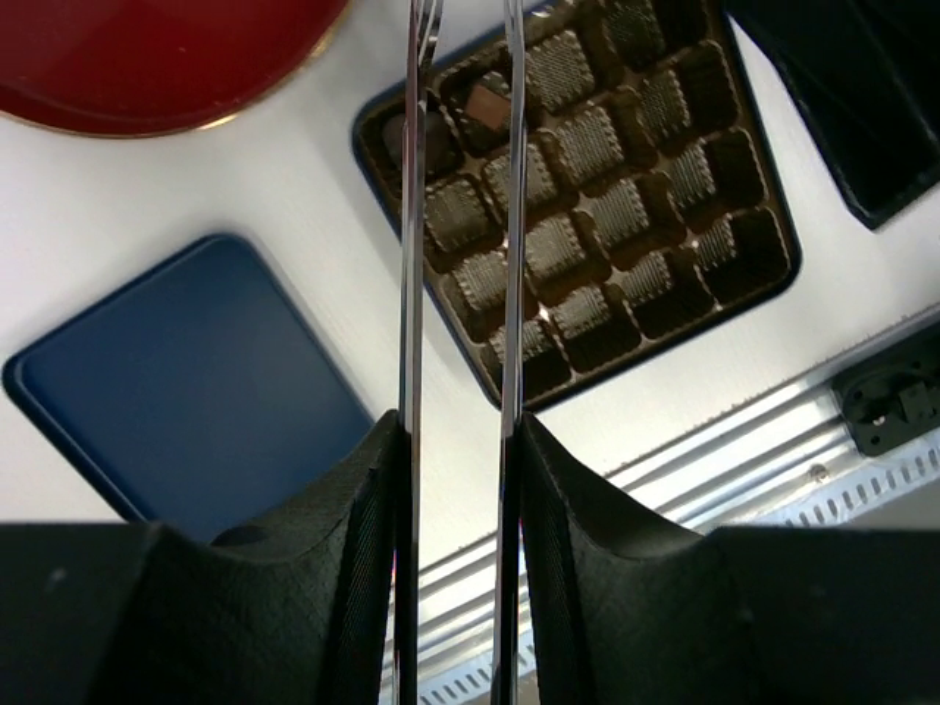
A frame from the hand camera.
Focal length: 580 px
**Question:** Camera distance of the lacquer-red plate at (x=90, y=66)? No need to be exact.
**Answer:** 302 mm

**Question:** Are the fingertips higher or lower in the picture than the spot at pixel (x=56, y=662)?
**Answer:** higher

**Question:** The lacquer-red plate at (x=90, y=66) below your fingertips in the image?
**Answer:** no

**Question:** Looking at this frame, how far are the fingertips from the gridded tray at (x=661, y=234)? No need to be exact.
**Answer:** 217 mm

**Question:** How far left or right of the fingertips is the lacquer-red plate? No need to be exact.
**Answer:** left: 197 mm

